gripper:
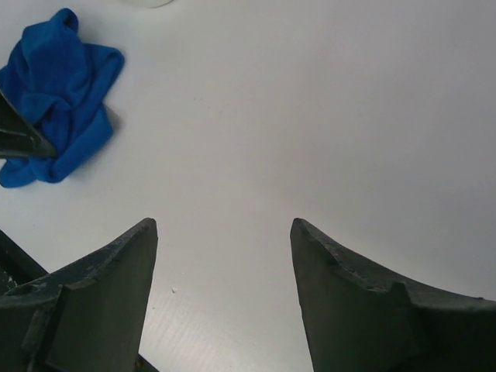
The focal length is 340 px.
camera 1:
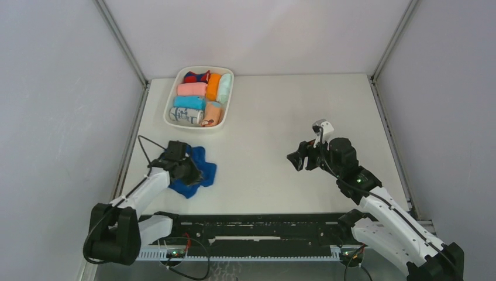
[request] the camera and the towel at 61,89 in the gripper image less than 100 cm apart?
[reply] yes
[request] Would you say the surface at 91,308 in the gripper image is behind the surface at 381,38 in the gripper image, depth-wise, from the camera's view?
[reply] no
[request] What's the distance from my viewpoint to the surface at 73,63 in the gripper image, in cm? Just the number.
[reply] 42.5
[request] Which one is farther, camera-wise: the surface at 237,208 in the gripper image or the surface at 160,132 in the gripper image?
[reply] surface at 160,132 in the gripper image
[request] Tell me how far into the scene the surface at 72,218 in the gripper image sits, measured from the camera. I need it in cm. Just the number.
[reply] 38.6
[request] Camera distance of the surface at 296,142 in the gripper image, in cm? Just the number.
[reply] 33.3
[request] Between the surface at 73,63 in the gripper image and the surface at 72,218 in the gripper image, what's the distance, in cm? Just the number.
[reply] 20.6
